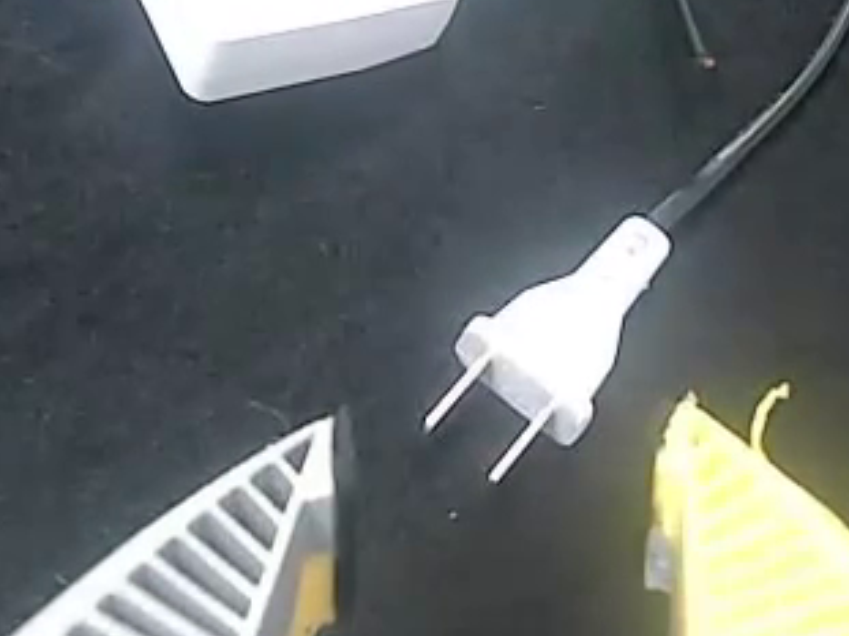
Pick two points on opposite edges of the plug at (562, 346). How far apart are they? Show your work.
Real span ≈ 2.0 cm
Edges: (496, 316), (610, 369)
Span in the image = √((610 - 496)² + (369 - 316)²) = 126 px
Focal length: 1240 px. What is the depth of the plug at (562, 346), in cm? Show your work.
Distance from the camera = focal length × real span / span in the image = 1240 × 2.0 / 126 = 19.7 cm
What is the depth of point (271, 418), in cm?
19.1
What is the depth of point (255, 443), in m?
0.189
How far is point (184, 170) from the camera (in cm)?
20.6
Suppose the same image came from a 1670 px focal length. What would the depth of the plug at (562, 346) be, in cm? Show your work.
Distance from the camera = focal length × real span / span in the image = 1670 × 2.0 / 126 = 26.5 cm
